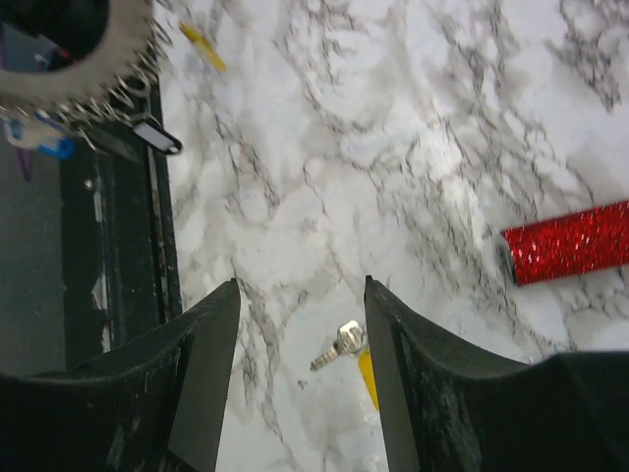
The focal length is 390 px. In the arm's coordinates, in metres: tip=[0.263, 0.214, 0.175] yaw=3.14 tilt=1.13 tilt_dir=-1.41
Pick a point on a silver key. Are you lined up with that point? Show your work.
Silver key: at (350, 343)
Where the gripper would land if lowered vertically: (380, 307)
Offset right in the image: about -0.024 m
Offset up in the image: about -0.027 m
Image right, in the arm's axes = (cos(yaw), sin(yaw)) = (cos(3.14), sin(3.14)) = (-1.000, 0.002)
Image up, in the arm's axes = (-sin(yaw), cos(yaw)) = (-0.002, -1.000)
Move = offset right * image right + offset up * image up = -0.024 * (-1.000, 0.002) + (-0.027) * (-0.002, -1.000) = (0.024, 0.027) m
Goal = tip + move = (0.263, 0.214) + (0.024, 0.027) = (0.287, 0.241) m
Distance to move = sqrt(0.024^2 + 0.027^2) = 0.036 m
Lined up (within 0.02 m)? 0.036 >= 0.02, so no
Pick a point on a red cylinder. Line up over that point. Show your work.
Red cylinder: at (586, 241)
Where the gripper would land if lowered vertically: (380, 307)
Offset right in the image: about 0.133 m
Offset up in the image: about 0.033 m
Image right, in the arm's axes = (cos(yaw), sin(yaw)) = (cos(3.14), sin(3.14)) = (-1.000, 0.002)
Image up, in the arm's axes = (-sin(yaw), cos(yaw)) = (-0.002, -1.000)
Move = offset right * image right + offset up * image up = 0.133 * (-1.000, 0.002) + 0.033 * (-0.002, -1.000) = (-0.133, -0.033) m
Goal = tip + move = (0.263, 0.214) + (-0.133, -0.033) = (0.130, 0.181) m
Distance to move = sqrt((-0.133)^2 + (-0.033)^2) = 0.137 m
Lined up to begin with (within 0.02 m)? 0.137 >= 0.02, so no
